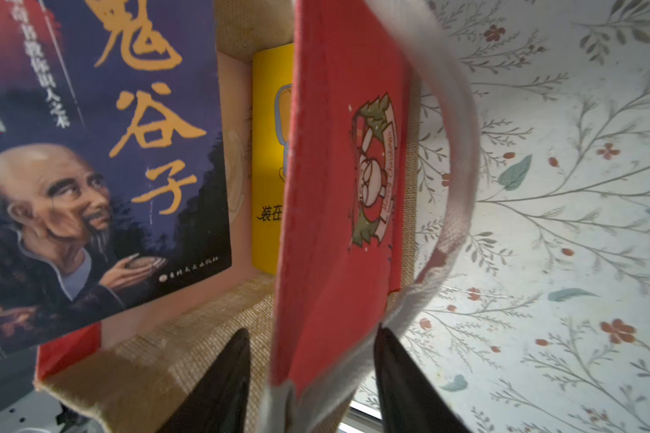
Q: What is the current distance between the fingertips and the book located at (92, 161) (centimetres)? Round it. Leave out the unit.
A: 13
